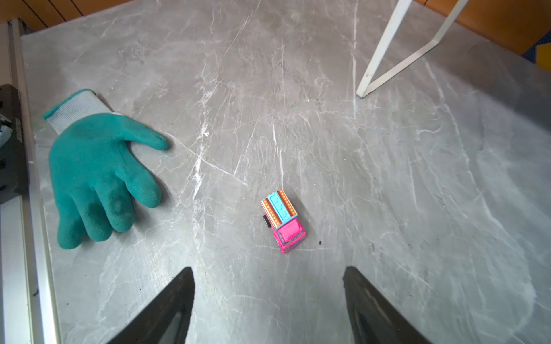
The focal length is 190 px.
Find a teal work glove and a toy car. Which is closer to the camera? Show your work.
Teal work glove: at (96, 171), depth ≈ 21.9 cm
Toy car: at (280, 213), depth ≈ 18.1 cm
Comparison: 18.1 < 21.9
Closer: toy car
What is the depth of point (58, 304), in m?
0.180
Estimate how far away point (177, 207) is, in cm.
21.9
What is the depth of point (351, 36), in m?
0.355
